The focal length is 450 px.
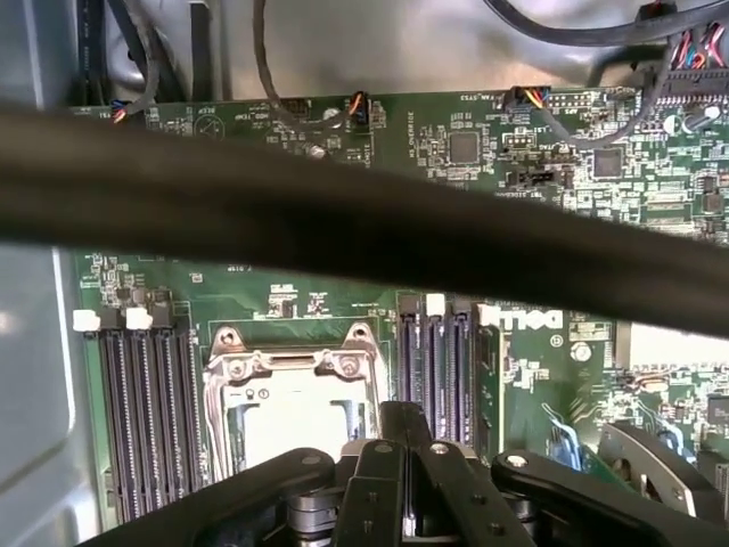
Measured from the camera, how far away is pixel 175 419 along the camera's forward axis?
19.1cm

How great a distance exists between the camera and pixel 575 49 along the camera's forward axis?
187 millimetres

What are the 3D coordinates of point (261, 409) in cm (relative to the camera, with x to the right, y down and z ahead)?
(-4.3, 5.4, 18.4)

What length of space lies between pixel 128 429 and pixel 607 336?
0.681 ft

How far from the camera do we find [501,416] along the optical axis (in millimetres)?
175

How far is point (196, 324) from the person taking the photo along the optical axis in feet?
0.615

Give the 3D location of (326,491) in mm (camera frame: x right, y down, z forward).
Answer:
(-9, 49, 103)

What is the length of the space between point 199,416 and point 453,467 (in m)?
0.126

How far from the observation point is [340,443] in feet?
0.612

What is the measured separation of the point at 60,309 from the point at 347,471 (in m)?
0.141

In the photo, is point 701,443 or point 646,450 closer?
point 646,450

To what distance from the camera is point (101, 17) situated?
7.51 inches

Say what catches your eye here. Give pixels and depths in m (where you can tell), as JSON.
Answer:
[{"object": "thick black cable", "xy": [342, 215]}, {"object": "cpu", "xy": [299, 424], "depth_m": 0.184}]

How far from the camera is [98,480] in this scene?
0.194 meters

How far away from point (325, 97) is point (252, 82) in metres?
0.038

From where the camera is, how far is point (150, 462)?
19.2cm

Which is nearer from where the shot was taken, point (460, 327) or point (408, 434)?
point (408, 434)

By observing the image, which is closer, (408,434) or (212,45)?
(408,434)
